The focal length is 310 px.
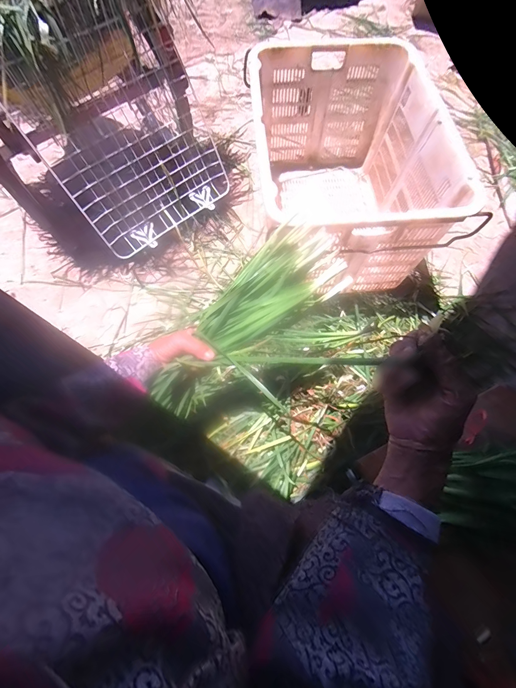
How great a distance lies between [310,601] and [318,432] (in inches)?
13.34

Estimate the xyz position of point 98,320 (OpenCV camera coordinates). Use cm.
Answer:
(-50.2, -7.2, 97.0)

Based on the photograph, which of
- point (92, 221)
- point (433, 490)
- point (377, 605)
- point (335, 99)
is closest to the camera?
point (377, 605)

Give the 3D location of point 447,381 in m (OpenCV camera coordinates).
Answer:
(0.169, 0.034, 0.276)

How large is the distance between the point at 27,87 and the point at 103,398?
0.73 m

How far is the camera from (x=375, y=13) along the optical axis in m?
1.78

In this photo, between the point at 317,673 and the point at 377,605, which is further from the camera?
the point at 377,605

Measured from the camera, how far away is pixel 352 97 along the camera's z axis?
106.3 cm

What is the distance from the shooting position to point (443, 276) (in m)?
1.06

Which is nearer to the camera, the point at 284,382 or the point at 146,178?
the point at 284,382

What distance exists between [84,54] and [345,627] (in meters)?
1.10

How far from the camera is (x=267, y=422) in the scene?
61.8 centimetres

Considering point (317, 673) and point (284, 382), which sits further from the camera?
point (284, 382)

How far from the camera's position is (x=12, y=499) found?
0.19 metres

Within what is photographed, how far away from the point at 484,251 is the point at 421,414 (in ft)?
3.73

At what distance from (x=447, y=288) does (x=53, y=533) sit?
1189 mm

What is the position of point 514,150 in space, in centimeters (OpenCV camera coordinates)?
(106.9, -80.6, 128.4)

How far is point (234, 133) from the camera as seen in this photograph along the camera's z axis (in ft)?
4.33

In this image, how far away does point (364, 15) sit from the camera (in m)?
1.77

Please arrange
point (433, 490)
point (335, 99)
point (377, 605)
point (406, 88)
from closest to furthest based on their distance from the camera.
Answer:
point (377, 605) < point (433, 490) < point (406, 88) < point (335, 99)

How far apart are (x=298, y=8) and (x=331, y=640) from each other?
263.4 centimetres

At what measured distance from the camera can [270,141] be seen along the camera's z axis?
3.764 ft

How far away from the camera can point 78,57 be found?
0.69 meters
